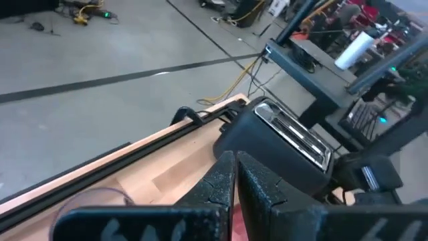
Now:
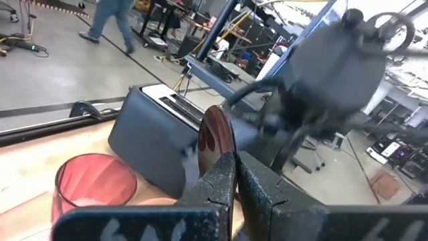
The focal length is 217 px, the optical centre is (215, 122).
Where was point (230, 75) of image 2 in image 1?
[313, 63]
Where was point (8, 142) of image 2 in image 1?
[142, 155]
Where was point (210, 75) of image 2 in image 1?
[293, 65]
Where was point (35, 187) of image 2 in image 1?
[169, 200]
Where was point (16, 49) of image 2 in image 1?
[93, 17]
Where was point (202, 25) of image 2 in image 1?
out of view
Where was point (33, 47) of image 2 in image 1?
[106, 14]
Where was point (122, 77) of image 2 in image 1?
[183, 43]
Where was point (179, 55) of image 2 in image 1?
[237, 15]
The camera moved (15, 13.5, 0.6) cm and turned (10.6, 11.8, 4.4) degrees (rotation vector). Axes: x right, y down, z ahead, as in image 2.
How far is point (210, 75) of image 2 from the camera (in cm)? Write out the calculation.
Match in image 1: (293, 65)
Lens distortion: small
With the camera's turn undone = (293, 65) rotated by (-10.6, -11.8, -4.4) degrees = (241, 104)
Disparity in x = 241 − 210 = 31 px
Pixels from centre = 241 − 215 = 26 px
Depth = (focal length × move right − pixels from centre × move ahead) / disparity = (217 × 15 − 26 × 0.6) / 31 = (3255 − 15.6) / 31 = 3239.4 / 31 = 104.5 cm
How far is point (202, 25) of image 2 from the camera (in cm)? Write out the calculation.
Match in image 1: out of view, so can't triangulate
Depth by eye ≈ 436.9 cm
